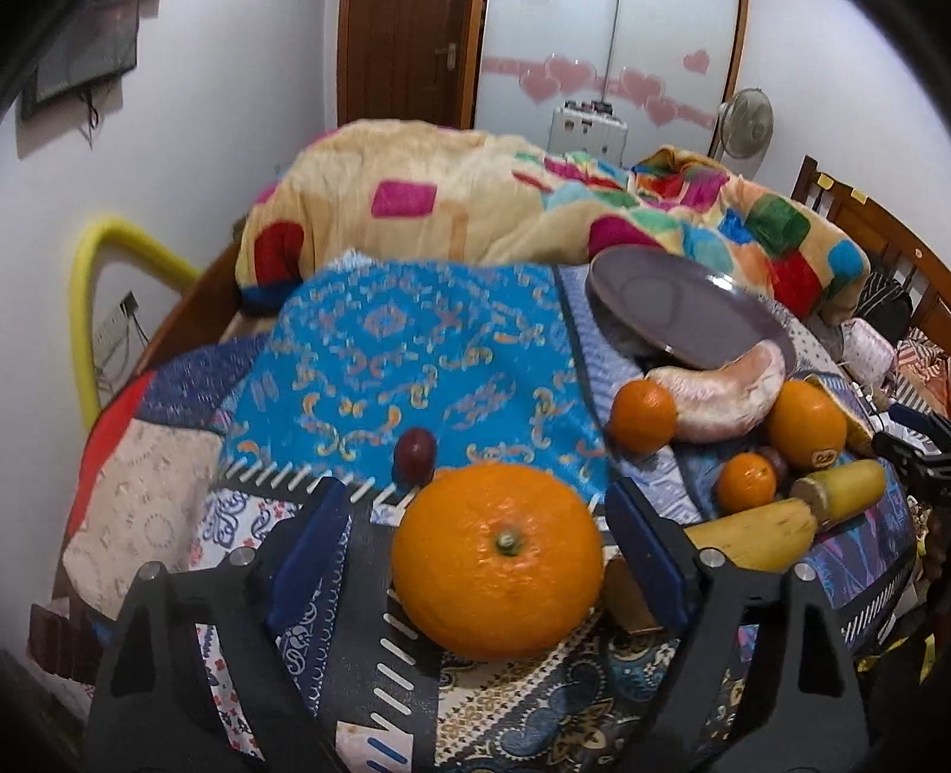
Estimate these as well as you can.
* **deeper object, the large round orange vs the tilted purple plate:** the tilted purple plate
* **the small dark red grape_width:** 1.8 cm
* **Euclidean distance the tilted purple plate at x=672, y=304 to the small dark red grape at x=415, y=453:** 25.0 cm
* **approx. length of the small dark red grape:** 2.7 cm
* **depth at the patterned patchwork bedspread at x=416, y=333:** 22.9 cm
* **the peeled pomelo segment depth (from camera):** 17.1 cm
